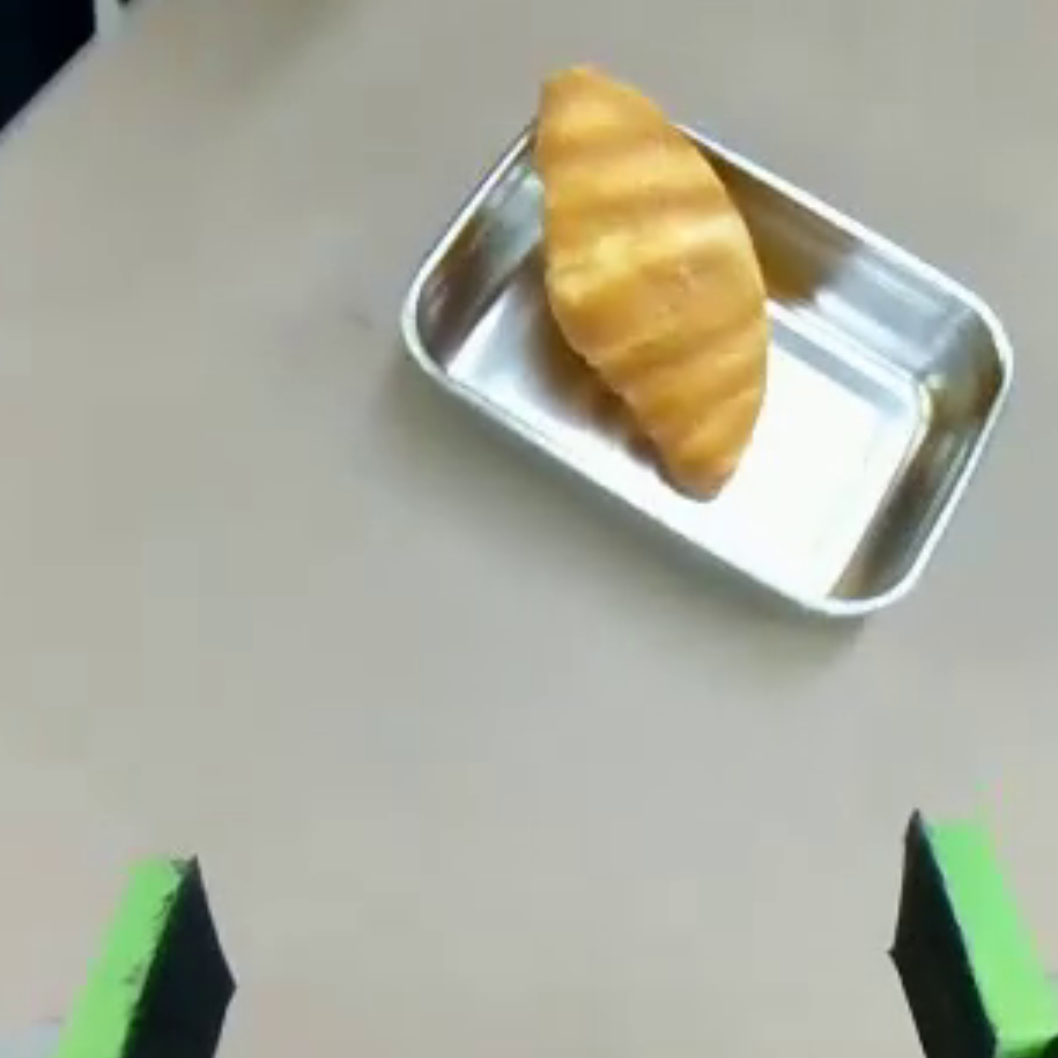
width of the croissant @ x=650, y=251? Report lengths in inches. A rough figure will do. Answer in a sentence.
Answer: The estimated width of the croissant @ x=650, y=251 is 3 in.
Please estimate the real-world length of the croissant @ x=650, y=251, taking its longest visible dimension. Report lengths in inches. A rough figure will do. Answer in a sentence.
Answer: At full length, the croissant @ x=650, y=251 measures close to 5 in.
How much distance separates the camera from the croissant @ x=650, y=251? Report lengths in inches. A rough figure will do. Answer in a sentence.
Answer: Judging by eye, the croissant @ x=650, y=251 is 15 in from the camera.
